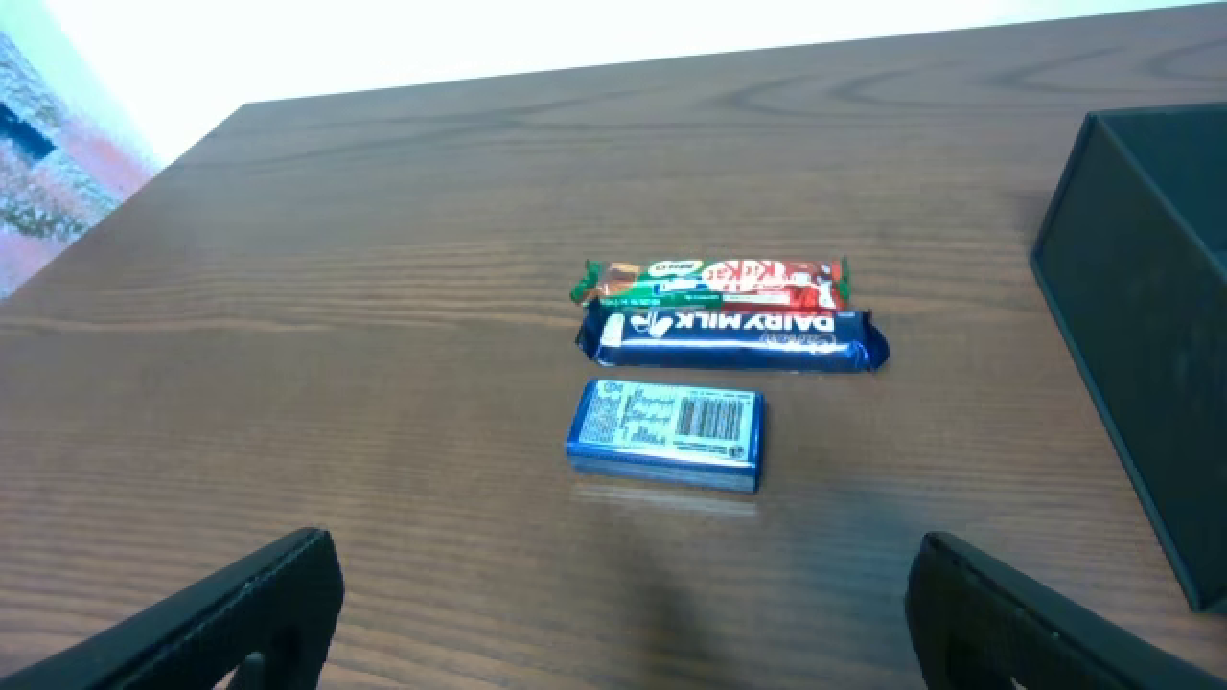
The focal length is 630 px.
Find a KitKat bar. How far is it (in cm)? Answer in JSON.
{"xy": [742, 284], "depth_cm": 30.9}
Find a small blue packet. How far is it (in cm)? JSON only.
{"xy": [662, 432], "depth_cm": 25.0}
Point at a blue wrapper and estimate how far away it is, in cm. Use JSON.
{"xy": [693, 338], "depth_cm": 29.3}
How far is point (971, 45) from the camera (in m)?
0.496
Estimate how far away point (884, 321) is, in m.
0.303
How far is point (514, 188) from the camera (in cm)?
44.5
